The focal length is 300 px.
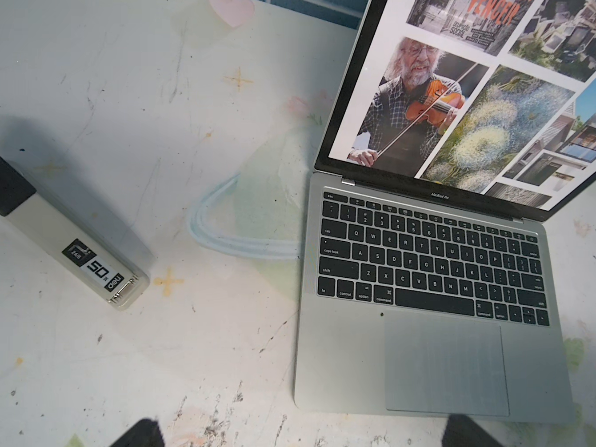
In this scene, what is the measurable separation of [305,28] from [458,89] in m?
0.228

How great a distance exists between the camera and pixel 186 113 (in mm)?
317

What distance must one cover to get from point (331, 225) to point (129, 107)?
0.737ft

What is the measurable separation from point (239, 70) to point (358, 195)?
187 millimetres

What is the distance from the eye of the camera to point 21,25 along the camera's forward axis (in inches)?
12.08

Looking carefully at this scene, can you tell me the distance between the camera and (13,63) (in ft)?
0.957

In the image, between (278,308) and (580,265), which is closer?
(278,308)

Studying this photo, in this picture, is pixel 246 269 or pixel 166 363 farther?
pixel 246 269

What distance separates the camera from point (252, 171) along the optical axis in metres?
0.311

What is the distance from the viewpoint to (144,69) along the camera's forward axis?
322 millimetres

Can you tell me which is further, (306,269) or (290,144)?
(290,144)

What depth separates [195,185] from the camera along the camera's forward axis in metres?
0.292

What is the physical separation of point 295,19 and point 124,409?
1.420 feet

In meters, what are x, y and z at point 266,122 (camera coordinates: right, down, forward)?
(-0.035, -0.100, 0.336)

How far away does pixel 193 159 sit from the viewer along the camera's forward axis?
30.1cm

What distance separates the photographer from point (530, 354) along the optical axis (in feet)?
1.019

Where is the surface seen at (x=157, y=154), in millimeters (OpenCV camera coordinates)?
(-134, -60, 294)
